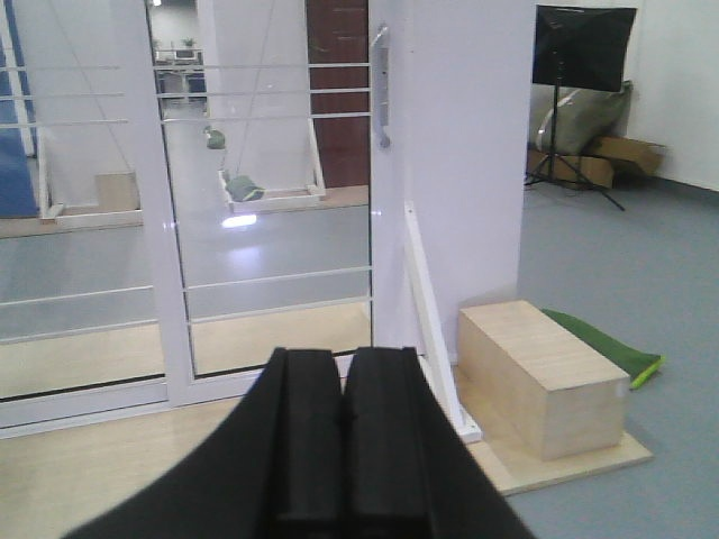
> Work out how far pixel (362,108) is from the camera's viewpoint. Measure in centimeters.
153 cm
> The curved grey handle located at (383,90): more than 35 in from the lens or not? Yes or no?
yes
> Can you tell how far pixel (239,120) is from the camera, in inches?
57 in
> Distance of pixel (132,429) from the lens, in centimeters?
152 cm
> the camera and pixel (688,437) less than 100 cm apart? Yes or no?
no
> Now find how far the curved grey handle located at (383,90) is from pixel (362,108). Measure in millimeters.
74 mm
